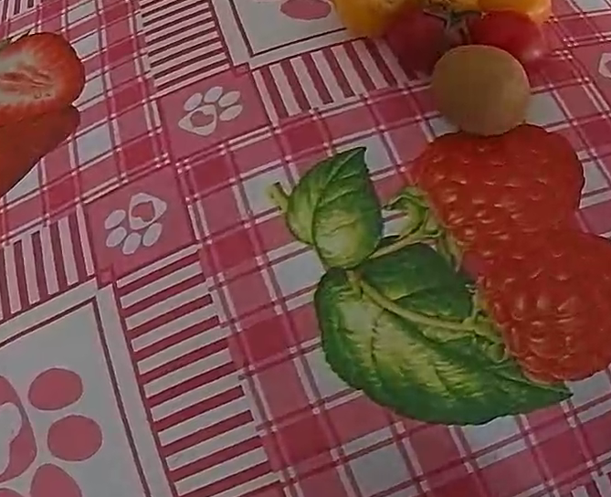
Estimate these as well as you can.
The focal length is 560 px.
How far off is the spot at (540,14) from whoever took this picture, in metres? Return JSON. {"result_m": 0.153}
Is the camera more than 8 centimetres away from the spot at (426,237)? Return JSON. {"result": true}
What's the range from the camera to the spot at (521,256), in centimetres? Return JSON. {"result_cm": 13.3}
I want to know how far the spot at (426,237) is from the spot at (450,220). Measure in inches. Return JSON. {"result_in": 0.3}
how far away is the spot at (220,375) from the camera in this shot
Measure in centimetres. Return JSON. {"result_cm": 13.0}
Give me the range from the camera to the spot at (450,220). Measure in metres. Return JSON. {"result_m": 0.139}
